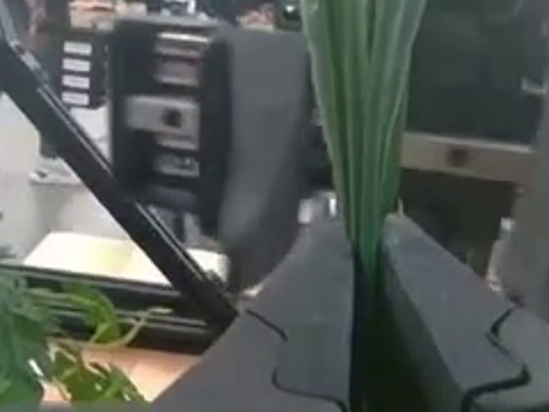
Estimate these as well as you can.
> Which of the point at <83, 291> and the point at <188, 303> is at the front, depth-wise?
That's the point at <83, 291>.
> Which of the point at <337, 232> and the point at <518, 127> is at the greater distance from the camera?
The point at <518, 127> is the more distant one.
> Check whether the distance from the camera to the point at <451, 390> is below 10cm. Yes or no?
yes
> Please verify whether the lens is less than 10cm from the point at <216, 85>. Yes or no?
no
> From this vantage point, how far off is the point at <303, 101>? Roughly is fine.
Looks like 18cm.
